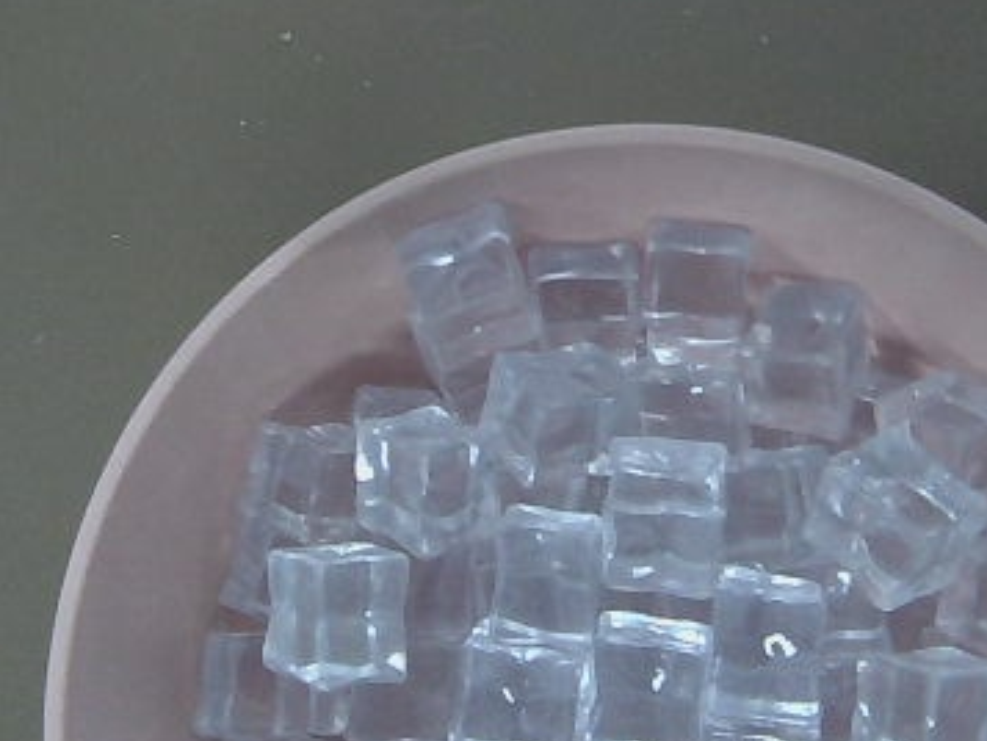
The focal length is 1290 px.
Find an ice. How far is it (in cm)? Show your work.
Position in the image: (338, 593)
Edge pixels: (333, 684), (337, 546)
Apparent size = sqrt((337 - 333)^2 + (684 - 546)^2) = 138 px
True size: about 2.6 cm
Depth = focal length * true size / apparent size = 1290 * 2.6 / 138 = 24.3 cm
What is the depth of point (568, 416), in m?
0.250
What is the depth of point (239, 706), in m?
0.249
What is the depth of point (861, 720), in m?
0.236
